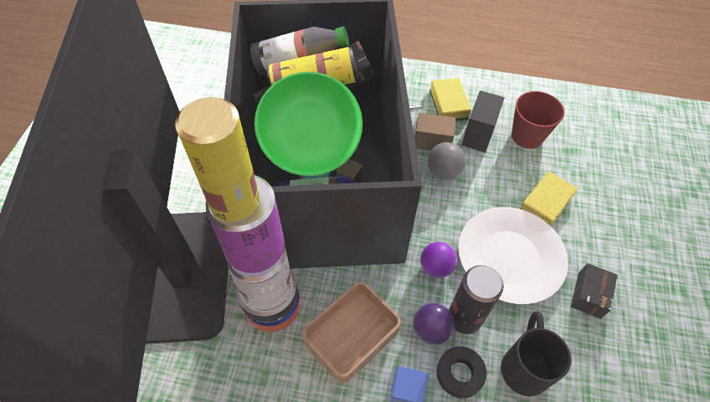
The tray seen at [351, 332] sits 76 cm from the camera.
From the viewpoint of this photo, the plate seen at [516, 252] is 84 cm away.
From the lens, the sponge seen at [549, 198] is about 87 cm away.
The image puts the spot at pixel [439, 286] at a depth of 81 cm.
